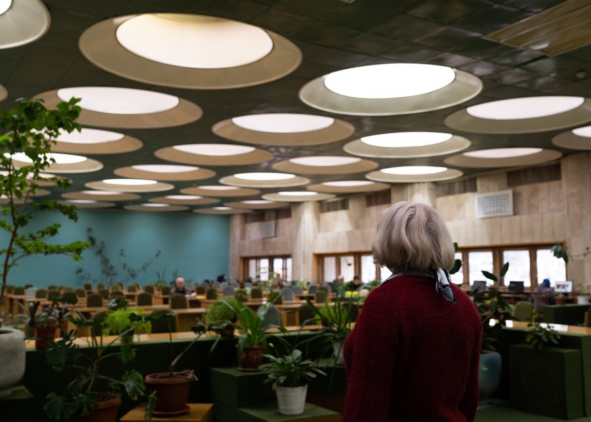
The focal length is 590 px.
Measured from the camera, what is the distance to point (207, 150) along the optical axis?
41.5 feet

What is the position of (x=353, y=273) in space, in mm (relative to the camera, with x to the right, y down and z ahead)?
(1907, 2044, 19156)

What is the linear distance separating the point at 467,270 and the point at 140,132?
31.1 feet

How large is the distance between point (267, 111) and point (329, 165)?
5299mm

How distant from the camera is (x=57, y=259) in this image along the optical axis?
21750 millimetres

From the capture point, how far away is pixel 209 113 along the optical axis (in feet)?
28.9

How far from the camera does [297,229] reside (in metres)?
20.9

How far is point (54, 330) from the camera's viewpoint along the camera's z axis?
3844mm

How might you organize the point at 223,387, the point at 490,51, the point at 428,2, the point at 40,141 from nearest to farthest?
the point at 40,141, the point at 223,387, the point at 428,2, the point at 490,51

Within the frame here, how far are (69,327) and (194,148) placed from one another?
471cm

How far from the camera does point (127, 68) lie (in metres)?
6.80

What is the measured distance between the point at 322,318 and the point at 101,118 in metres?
6.06

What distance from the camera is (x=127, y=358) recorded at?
3.63 metres

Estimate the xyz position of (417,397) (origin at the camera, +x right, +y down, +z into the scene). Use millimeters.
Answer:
(294, 448, 1406)

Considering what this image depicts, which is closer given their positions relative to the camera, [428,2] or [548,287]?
[428,2]

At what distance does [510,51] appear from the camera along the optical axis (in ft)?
20.8

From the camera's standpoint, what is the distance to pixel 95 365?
3.48 metres

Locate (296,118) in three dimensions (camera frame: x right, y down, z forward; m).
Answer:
(0.02, -1.63, 10.30)

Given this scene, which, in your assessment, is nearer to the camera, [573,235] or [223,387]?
[223,387]

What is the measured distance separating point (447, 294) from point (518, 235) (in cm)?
1319

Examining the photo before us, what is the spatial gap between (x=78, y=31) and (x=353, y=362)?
209 inches

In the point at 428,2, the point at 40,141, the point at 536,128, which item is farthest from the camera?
the point at 536,128

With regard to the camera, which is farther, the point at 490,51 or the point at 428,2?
the point at 490,51
